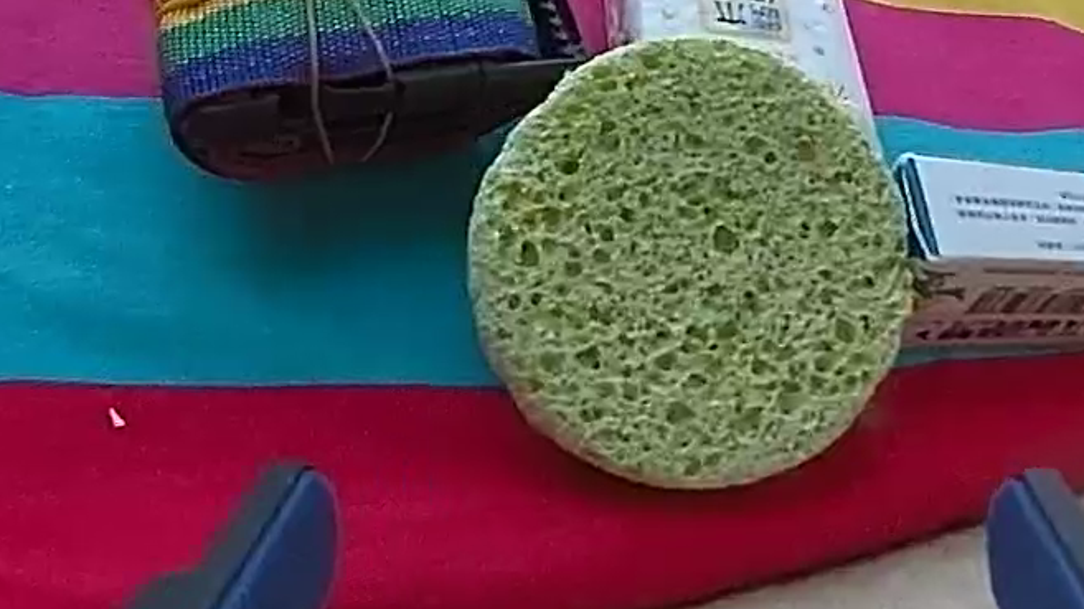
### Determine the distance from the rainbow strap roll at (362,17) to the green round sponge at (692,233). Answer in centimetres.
6.9 cm.

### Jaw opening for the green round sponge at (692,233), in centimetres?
7.7 cm.

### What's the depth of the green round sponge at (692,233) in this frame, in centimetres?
17.3 cm.

